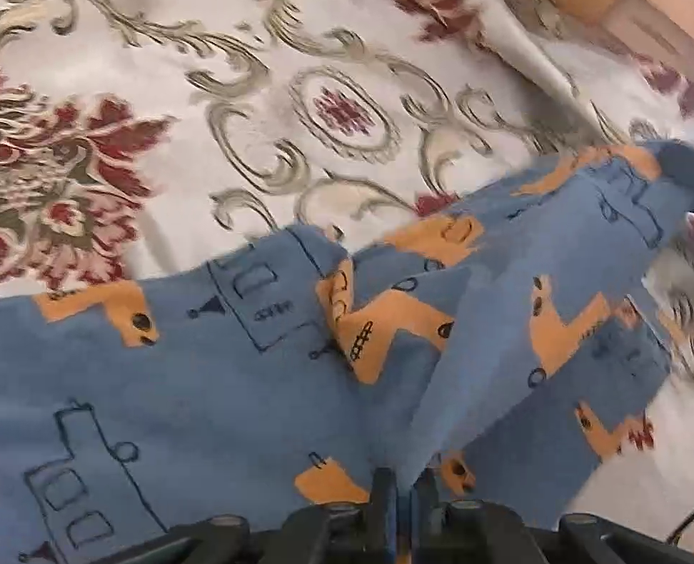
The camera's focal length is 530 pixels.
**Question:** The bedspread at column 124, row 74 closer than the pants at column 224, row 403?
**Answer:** No

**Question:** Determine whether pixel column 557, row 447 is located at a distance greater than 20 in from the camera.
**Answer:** No

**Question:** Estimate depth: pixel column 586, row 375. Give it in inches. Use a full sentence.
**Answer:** The estimated depth of pixel column 586, row 375 from the camera is 10.8 in.

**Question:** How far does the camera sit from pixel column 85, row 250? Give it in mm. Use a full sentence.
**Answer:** Seen from the camera, pixel column 85, row 250 lies at a depth of 217 mm.

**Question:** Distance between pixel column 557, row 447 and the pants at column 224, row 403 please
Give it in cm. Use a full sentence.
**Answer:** The pants at column 224, row 403 lies at a distance from pixel column 557, row 447 of about 16.5 cm.

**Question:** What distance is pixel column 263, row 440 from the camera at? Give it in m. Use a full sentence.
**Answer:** Seen from the camera, pixel column 263, row 440 lies at a depth of 0.186 m.

